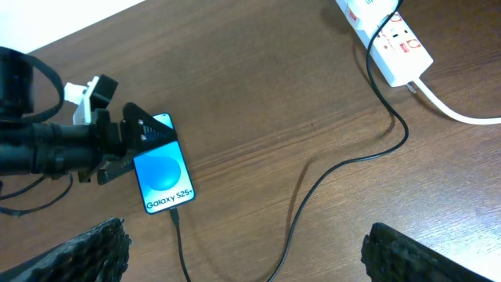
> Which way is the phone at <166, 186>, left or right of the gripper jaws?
Left.
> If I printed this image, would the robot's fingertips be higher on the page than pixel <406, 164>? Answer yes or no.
No.
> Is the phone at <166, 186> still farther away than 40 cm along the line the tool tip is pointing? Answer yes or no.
No.
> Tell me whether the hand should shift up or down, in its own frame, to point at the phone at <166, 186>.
Down.
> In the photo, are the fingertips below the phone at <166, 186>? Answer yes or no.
Yes.
